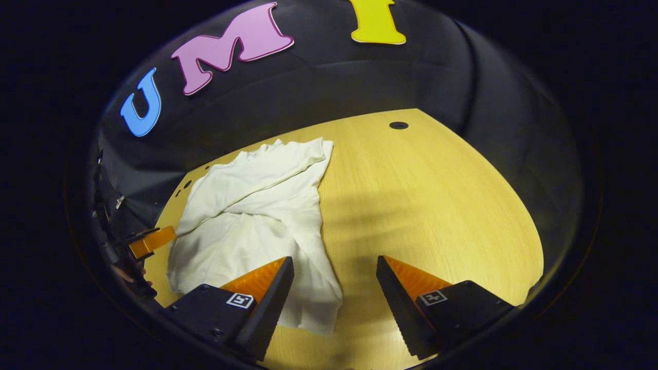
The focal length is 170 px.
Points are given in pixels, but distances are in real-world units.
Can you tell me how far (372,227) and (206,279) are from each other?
1.049ft

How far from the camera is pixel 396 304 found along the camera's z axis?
7.6cm

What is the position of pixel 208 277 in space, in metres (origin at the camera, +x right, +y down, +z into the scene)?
(-0.226, 0.185, 0.199)

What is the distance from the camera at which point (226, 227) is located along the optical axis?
289mm

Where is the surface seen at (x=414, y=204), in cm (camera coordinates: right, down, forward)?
(13.0, 2.6, 23.0)

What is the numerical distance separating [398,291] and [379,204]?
0.180 metres

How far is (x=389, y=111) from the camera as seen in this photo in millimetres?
500

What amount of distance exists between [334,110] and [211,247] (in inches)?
21.91

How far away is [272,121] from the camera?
0.489m

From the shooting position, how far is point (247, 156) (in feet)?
1.593

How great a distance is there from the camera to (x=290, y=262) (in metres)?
0.135

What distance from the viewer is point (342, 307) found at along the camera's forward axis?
0.151m

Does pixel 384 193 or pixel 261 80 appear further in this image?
pixel 261 80

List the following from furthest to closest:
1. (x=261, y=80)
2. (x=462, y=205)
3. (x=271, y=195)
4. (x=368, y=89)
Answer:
(x=368, y=89) > (x=261, y=80) > (x=271, y=195) > (x=462, y=205)

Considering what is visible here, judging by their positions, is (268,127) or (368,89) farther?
(268,127)

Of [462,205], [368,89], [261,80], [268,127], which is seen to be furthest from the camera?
[268,127]

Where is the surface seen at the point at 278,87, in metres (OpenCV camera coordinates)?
(-0.149, -0.341, 0.378)

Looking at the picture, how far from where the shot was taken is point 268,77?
340 mm

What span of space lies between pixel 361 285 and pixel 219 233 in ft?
0.976

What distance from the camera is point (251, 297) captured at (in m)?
0.066

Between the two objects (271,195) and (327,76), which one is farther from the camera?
(327,76)

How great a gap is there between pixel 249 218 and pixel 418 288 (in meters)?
0.297

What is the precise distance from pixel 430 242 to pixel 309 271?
167mm
